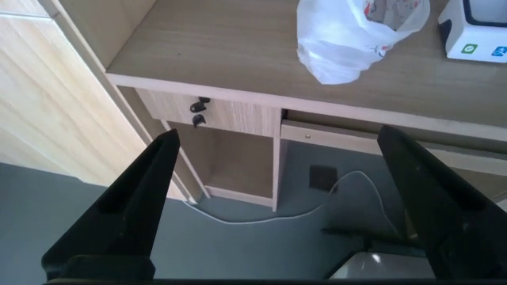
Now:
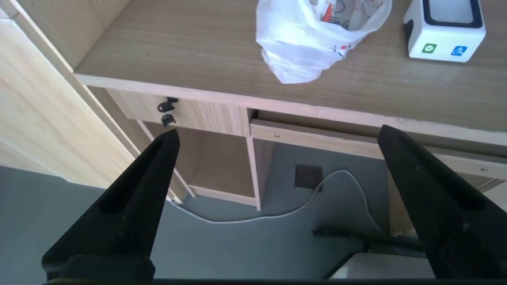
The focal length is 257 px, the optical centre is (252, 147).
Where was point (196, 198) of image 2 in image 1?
[211, 198]
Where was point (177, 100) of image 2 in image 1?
[208, 101]
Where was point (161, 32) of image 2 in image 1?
[191, 31]
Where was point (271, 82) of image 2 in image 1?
[308, 83]
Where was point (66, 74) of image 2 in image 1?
[98, 73]
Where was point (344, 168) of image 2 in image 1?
[358, 169]
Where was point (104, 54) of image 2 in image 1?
[135, 53]
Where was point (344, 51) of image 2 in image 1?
[383, 52]
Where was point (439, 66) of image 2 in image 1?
[478, 66]
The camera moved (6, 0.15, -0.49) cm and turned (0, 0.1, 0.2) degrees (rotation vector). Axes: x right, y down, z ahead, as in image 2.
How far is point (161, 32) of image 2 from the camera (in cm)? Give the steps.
Match in image 1: (191, 31)
Lens distortion: small
With the camera's turn undone = (191, 31) rotated by (0, -0.1, -0.2) degrees = (190, 31)
Disparity in x = 190 - 161 = 29 px
Pixels from centre = 190 - 252 = -62 px
Depth = (focal length × move right - pixels from centre × move ahead) / disparity = (257 × 6 - (-62) × (-0.49)) / 29 = (1542 - 30.38) / 29 = 1511.62 / 29 = 52.1 cm
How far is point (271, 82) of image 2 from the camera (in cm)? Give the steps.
Match in image 1: (308, 83)
Lens distortion: small
With the camera's turn undone = (308, 83) rotated by (0, -0.1, -0.2) degrees = (307, 83)
Disparity in x = 307 - 271 = 36 px
Pixels from centre = 307 - 252 = 55 px
Depth = (focal length × move right - pixels from centre × move ahead) / disparity = (257 × 6 - 55 × (-0.49)) / 36 = (1542 - (-26.95)) / 36 = 1568.95 / 36 = 43.6 cm
